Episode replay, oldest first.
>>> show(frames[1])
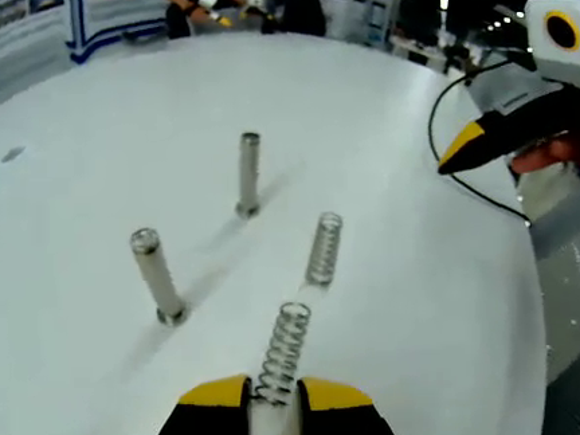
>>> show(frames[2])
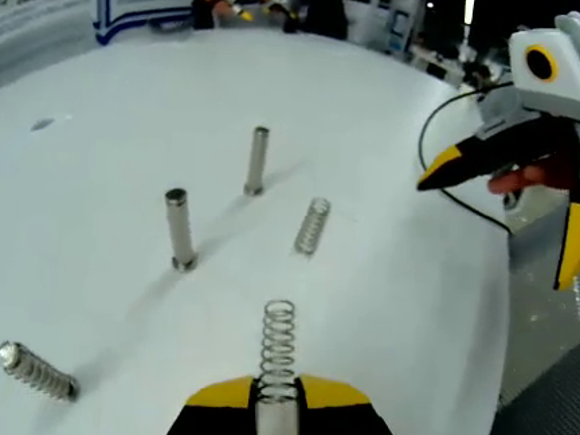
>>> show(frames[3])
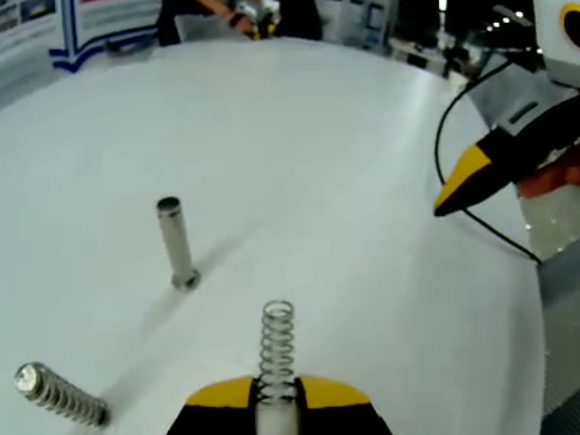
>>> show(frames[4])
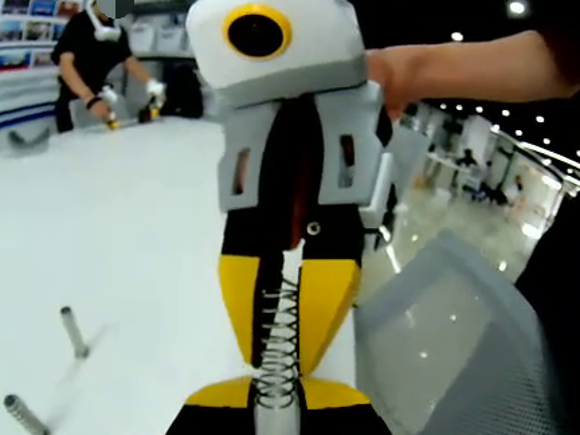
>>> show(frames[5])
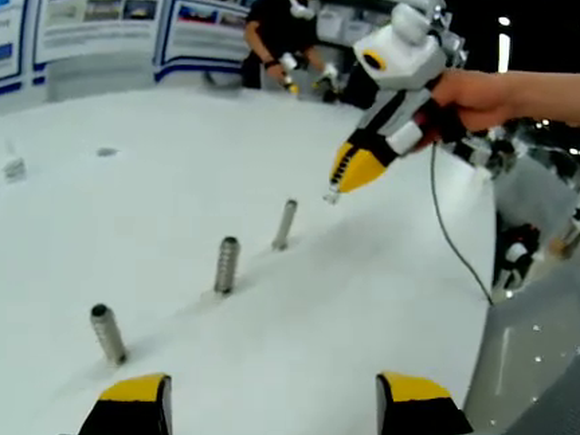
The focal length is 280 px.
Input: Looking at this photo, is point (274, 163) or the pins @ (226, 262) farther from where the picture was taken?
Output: Point (274, 163)
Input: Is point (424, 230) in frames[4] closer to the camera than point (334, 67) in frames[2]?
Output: Nope
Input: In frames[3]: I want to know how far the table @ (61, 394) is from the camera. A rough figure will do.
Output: Around 62 mm
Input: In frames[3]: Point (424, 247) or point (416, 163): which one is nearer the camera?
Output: Point (424, 247)
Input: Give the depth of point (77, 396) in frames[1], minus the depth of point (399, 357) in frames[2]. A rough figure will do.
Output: -68 mm
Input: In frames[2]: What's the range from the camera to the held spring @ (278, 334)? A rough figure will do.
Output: Around 153 mm
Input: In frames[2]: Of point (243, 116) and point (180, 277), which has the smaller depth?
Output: Point (180, 277)
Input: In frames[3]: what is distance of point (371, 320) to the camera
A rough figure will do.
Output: Around 152 mm
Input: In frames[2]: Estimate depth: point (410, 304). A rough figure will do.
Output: Around 187 mm
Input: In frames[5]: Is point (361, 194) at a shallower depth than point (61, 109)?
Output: Yep
